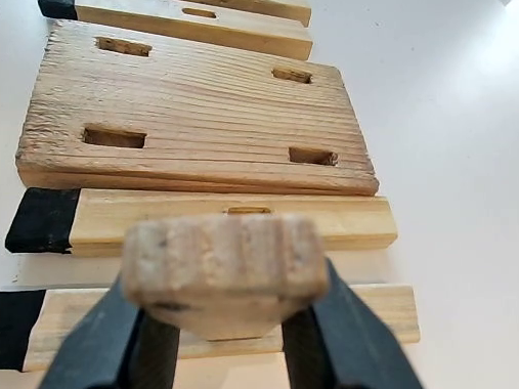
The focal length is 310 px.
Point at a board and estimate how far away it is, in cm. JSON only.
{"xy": [134, 109], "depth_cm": 17.6}
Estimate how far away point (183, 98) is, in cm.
18.8
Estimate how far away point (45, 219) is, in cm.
14.6
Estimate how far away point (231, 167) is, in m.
0.173
